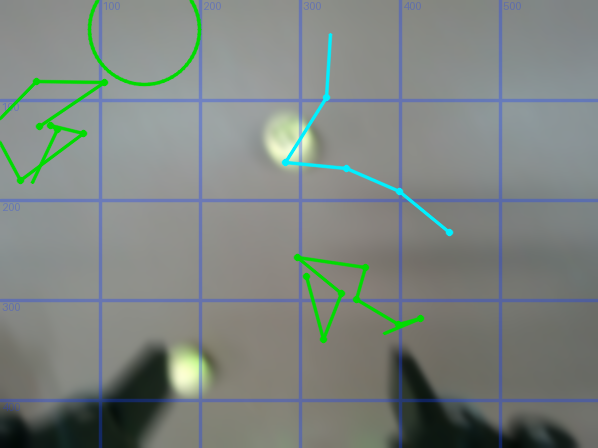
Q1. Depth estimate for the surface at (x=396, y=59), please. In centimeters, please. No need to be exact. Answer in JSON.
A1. {"value_cm": 56}

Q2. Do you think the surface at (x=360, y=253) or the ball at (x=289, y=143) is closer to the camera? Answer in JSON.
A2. {"value": "ball at (x=289, y=143)"}

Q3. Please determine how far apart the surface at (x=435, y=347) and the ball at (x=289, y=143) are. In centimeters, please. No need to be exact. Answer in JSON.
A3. {"value_cm": 42}

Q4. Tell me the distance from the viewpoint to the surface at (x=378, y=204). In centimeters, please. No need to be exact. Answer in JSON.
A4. {"value_cm": 60}

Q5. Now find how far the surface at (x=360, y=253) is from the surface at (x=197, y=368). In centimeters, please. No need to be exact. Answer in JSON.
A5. {"value_cm": 33}

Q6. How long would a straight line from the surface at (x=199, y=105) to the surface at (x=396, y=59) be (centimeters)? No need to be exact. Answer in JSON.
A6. {"value_cm": 31}

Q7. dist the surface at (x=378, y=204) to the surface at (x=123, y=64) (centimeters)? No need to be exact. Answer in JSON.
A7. {"value_cm": 45}

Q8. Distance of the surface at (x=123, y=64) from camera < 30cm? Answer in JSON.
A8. {"value": false}

